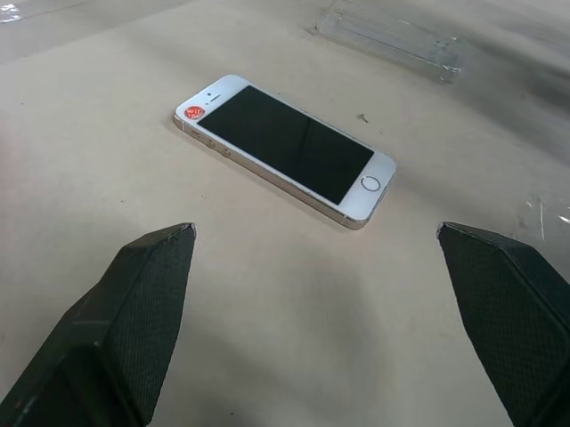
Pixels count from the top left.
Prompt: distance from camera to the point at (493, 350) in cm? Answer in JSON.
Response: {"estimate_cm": 7.4}

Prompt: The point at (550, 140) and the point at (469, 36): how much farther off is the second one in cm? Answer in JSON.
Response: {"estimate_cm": 8.2}

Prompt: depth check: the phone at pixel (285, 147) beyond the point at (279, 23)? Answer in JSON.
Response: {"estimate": false}

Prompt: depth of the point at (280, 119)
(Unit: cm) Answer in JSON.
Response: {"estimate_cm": 19.9}

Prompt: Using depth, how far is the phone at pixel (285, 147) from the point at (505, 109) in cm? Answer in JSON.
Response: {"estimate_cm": 18.9}

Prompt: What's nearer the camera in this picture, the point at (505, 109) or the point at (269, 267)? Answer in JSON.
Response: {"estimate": "point at (269, 267)"}

